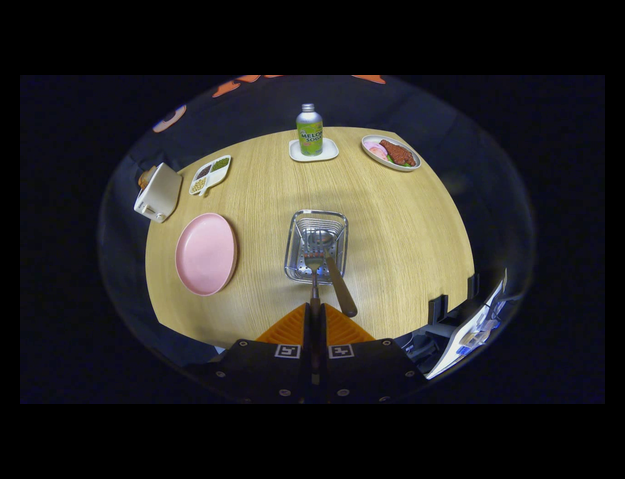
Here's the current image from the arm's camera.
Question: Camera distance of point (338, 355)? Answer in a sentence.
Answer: The camera is 0.056 meters from point (338, 355).

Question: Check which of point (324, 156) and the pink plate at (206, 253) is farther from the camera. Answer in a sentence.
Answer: Point (324, 156) is further away.

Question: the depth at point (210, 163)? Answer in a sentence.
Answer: I'd estimate 0.372 meters.

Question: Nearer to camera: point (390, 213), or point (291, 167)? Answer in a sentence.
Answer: That's point (390, 213).

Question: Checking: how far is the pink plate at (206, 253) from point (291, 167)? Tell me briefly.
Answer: Roughly 0.331 meters in a straight line.

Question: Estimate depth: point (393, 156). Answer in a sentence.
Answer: Point (393, 156) sits about 0.319 meters away.

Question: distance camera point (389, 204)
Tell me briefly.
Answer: Looks like 0.303 meters.

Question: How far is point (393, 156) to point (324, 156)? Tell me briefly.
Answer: About 0.207 meters.

